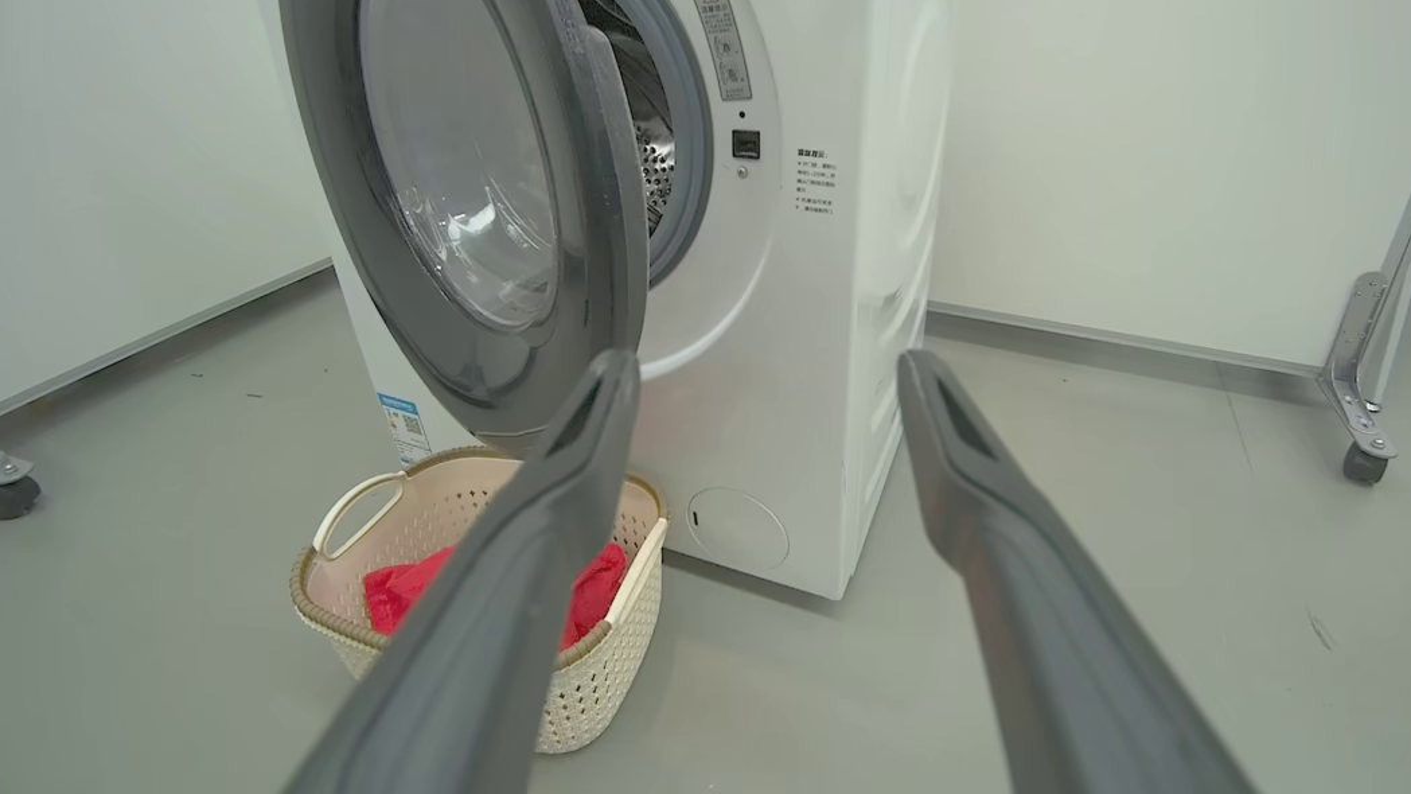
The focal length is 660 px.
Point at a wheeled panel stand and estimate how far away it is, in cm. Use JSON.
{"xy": [1372, 448], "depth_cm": 76.9}
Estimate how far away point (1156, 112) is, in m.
0.821
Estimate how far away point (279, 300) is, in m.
1.371
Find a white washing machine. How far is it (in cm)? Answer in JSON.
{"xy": [739, 123], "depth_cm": 46.4}
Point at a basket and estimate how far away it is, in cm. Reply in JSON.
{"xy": [447, 489], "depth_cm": 65.6}
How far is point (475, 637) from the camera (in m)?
0.064
